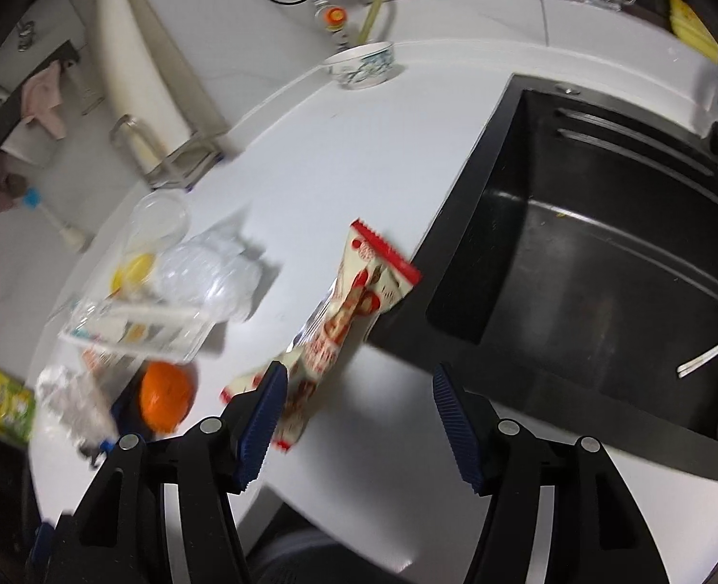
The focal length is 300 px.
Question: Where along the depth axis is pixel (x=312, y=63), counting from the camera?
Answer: 41.7 cm

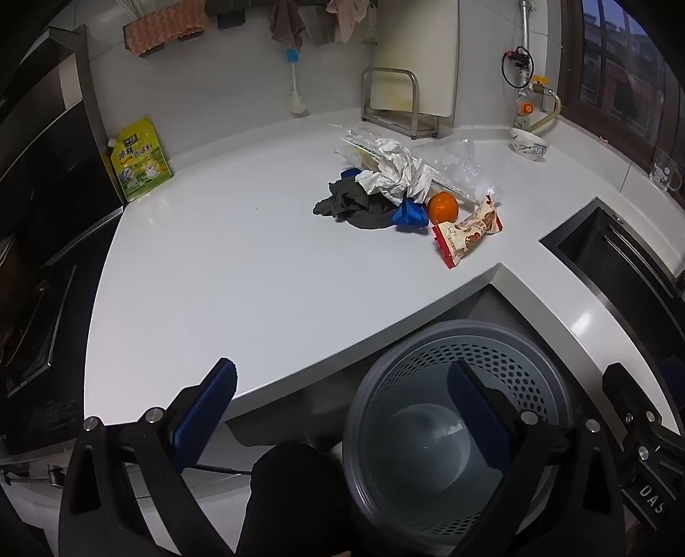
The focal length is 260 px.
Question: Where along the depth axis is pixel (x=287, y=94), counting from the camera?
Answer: 51.2 cm

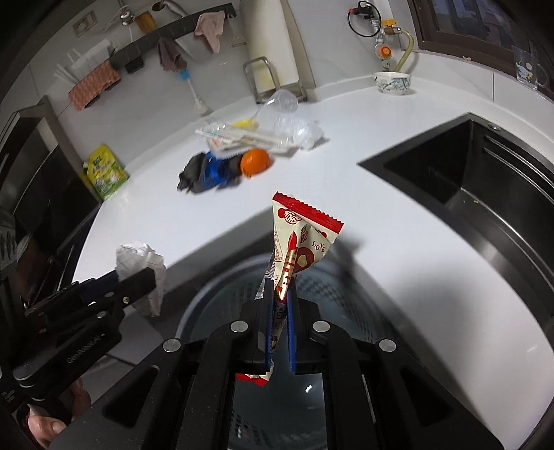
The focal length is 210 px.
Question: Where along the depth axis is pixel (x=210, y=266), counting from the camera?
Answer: 25.9 cm

